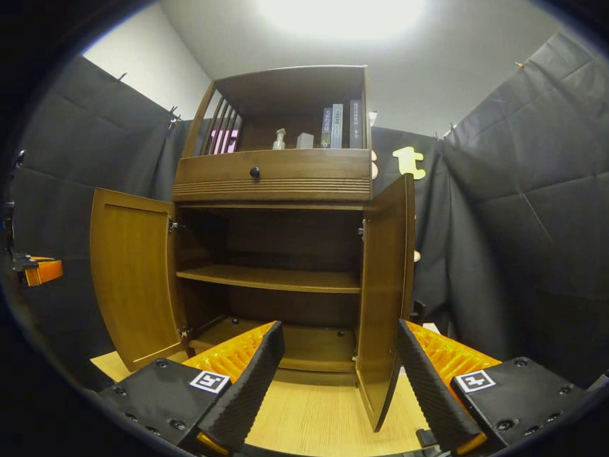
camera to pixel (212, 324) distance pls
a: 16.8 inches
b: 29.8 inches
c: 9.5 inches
b

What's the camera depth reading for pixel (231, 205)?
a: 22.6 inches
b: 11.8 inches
a

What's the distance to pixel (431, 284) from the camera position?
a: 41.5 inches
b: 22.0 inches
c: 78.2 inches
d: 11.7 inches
a

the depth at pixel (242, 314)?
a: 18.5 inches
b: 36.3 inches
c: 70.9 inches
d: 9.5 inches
b

